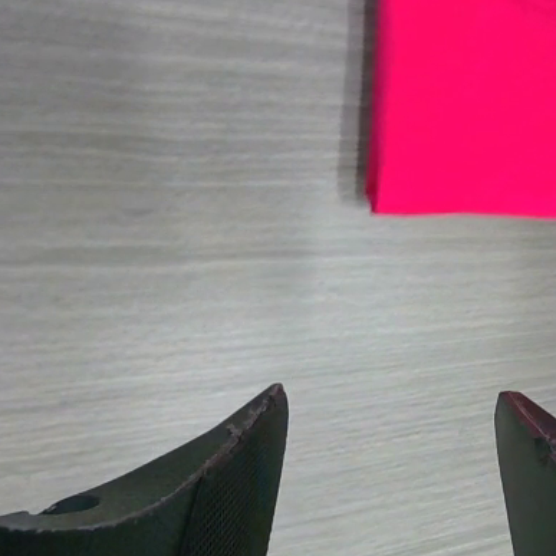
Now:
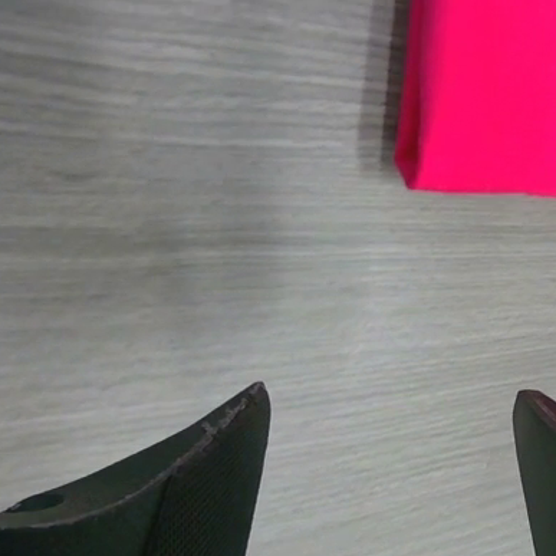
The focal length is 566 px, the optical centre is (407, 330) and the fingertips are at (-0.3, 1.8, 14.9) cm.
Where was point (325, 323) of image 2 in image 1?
[317, 314]
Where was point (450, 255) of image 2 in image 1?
[416, 261]
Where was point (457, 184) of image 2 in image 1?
[409, 209]
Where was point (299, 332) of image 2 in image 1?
[297, 320]
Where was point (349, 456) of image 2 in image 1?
[341, 418]
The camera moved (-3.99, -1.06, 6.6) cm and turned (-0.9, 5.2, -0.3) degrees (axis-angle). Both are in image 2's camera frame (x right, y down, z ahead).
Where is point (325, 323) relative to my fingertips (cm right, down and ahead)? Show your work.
Same point in image 1: (317, 314)
Lens distortion: small
Without the rotation = (317, 314) rotated by (0.9, -5.2, 0.3) degrees = (263, 304)
Parallax in x = 263 - 325 = -62 px
Pixels from centre = 263 - 407 = -144 px
Depth = (focal length * move right - pixels from centre * move ahead) / parallax = (566 * (-3.99) - (-144) * 6.6) / (-62) = (-2258.34 - (-950.4)) / (-62) = -1307.94 / (-62) = 21.1 cm
Right of the camera = (x - centre x) * depth / focal length = (325 - 407) * 21.1 / 566 = -3.1 cm
Down from the camera = (y - centre y) * depth / focal length = (323 - 330) * 21.1 / 566 = -0.3 cm
Offset = (right, down, depth) - fingertips = (-3.1, -0.3, 21.1) - (-0.3, 1.8, 14.9) = (-2.8, -2.1, 6.2) cm
Between the fingers? no
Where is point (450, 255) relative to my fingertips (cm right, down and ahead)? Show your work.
Same point in image 1: (416, 261)
Lens distortion: small
Without the rotation = (416, 261) rotated by (0.9, -5.2, 0.3) degrees = (365, 252)
Parallax in x = 365 - 450 = -85 px
Pixels from centre = 365 - 407 = -42 px
Depth = (focal length * move right - pixels from centre * move ahead) / parallax = (566 * (-3.99) - (-42) * 6.6) / (-85) = (-2258.34 - (-277.2)) / (-85) = -1981.14 / (-85) = 23.3 cm
Right of the camera = (x - centre x) * depth / focal length = (450 - 407) * 23.3 / 566 = 1.8 cm
Down from the camera = (y - centre y) * depth / focal length = (255 - 330) * 23.3 / 566 = -3.1 cm
Offset = (right, down, depth) - fingertips = (1.8, -3.1, 23.3) - (-0.3, 1.8, 14.9) = (2.1, -4.9, 8.4) cm
Between the fingers? no
